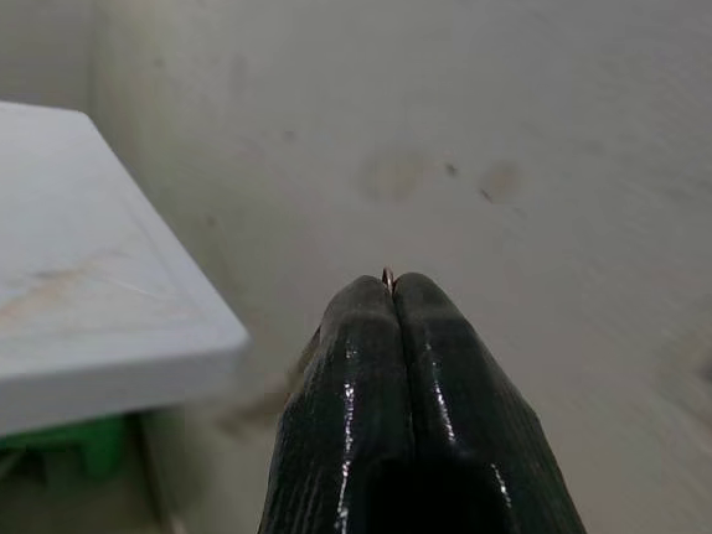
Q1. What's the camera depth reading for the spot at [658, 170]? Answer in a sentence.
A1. I'd say 0.233 m.

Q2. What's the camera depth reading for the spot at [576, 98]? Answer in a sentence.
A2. I'd say 0.264 m.

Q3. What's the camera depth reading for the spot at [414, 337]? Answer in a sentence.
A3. I'd say 0.073 m.

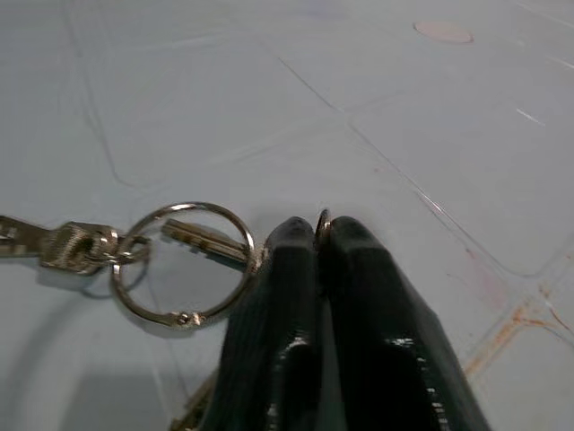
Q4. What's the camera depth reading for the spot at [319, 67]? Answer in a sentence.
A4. I'd say 0.212 m.

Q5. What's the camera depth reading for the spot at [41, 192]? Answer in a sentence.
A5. I'd say 0.122 m.

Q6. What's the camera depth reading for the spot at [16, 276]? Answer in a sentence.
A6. I'd say 0.100 m.

